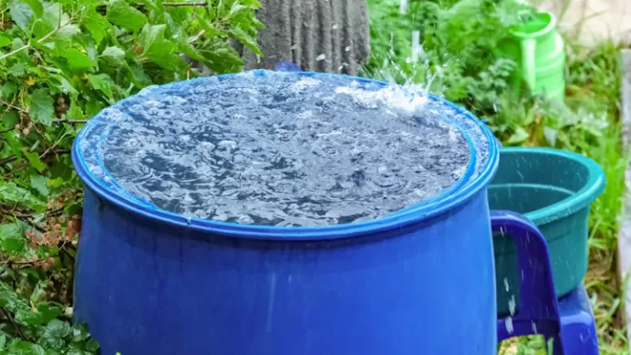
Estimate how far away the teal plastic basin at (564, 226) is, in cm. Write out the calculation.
Opposite edges: (513, 147), (513, 314)
Actual size ≈ 39.3 cm
Size in the image = 314 - 147 = 167 px
Focal length ≈ 1060 px
Depth = focal length · actual size / size in the image = 1060 · 39.3 / 167 = 249.4 cm
